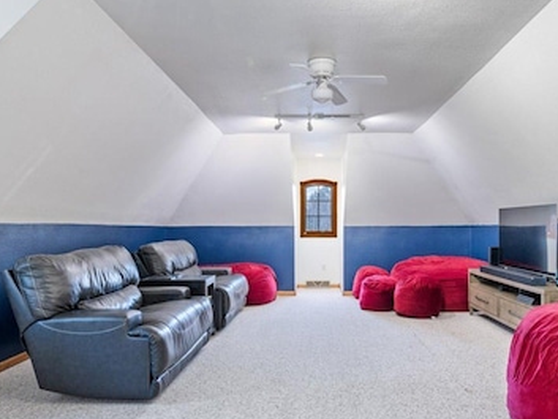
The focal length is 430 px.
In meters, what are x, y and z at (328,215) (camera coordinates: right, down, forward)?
(1.02, 0.14, 8.54)

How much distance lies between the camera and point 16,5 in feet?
8.85

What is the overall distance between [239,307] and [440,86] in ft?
11.8

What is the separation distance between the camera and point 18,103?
10.1 ft

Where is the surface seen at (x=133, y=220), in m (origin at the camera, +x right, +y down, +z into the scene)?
(-2.02, 0.17, 6.22)

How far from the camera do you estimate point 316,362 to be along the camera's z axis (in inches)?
145

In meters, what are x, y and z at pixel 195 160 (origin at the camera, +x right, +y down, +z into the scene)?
(-1.20, -0.71, 6.45)

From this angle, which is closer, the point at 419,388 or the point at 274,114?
the point at 419,388

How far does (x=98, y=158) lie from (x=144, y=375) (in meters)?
2.33

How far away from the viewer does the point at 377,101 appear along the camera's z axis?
16.1ft

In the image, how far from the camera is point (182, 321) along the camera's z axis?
11.5 ft

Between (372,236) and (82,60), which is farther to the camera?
(372,236)

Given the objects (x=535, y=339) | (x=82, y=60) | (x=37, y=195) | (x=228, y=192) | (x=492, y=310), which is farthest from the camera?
(x=228, y=192)

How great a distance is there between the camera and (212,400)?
294 centimetres

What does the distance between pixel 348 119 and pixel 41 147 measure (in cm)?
357

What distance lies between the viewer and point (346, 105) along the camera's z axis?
16.7ft

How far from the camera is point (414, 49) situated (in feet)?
11.5

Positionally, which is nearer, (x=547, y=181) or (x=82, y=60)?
(x=82, y=60)

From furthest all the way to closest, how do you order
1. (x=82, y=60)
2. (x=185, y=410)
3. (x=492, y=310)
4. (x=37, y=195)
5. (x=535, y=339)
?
(x=492, y=310), (x=37, y=195), (x=82, y=60), (x=185, y=410), (x=535, y=339)

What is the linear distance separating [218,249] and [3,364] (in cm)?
415

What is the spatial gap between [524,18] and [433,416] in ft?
9.17

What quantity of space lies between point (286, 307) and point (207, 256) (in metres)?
2.04

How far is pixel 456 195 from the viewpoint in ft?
22.8
